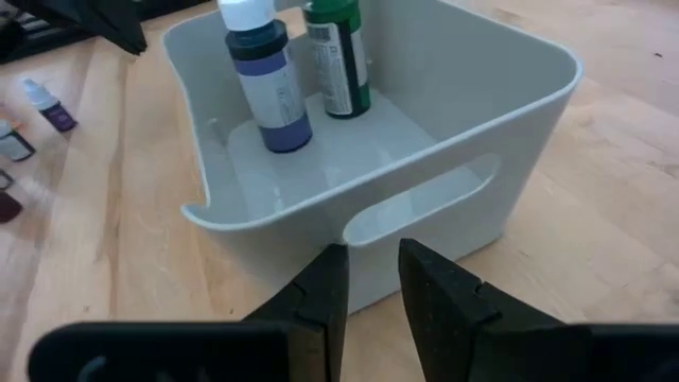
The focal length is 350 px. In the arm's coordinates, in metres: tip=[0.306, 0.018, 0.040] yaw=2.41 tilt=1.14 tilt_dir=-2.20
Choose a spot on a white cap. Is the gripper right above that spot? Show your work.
White cap: pixel (40, 97)
Going straight down, the gripper lands at: (374, 251)
Error right in the picture ~ -0.277 m
Error up in the picture ~ 0.200 m
Picture right, in the arm's axes = (cos(yaw), sin(yaw)) = (cos(2.41), sin(2.41)) = (-0.744, 0.668)
Picture up, in the arm's axes = (-sin(yaw), cos(yaw)) = (-0.668, -0.744)
Move = error right * picture right + error up * picture up = -0.277 * (-0.744, 0.668) + 0.200 * (-0.668, -0.744) = (0.072, -0.334) m
Target = tip + move = (0.306, 0.018) + (0.072, -0.334) = (0.378, -0.316) m
Length of the move = sqrt(0.072**2 + (-0.334)**2) = 0.342 m
Lined up (within 0.02 m)? 0.342 >= 0.02, so no
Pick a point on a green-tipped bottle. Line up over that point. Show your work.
Green-tipped bottle: pixel (343, 94)
Going straight down, the gripper lands at: (374, 251)
Error right in the picture ~ -0.016 m
Error up in the picture ~ 0.148 m
Picture right, in the arm's axes = (cos(yaw), sin(yaw)) = (cos(2.41), sin(2.41)) = (-0.744, 0.668)
Picture up, in the arm's axes = (-sin(yaw), cos(yaw)) = (-0.668, -0.744)
Move = error right * picture right + error up * picture up = -0.016 * (-0.744, 0.668) + 0.148 * (-0.668, -0.744) = (-0.087, -0.121) m
Target = tip + move = (0.306, 0.018) + (-0.087, -0.121) = (0.219, -0.103) m
Length of the move = sqrt((-0.087)**2 + (-0.121)**2) = 0.149 m
Already lined up (within 0.02 m)? 0.149 >= 0.02, so no
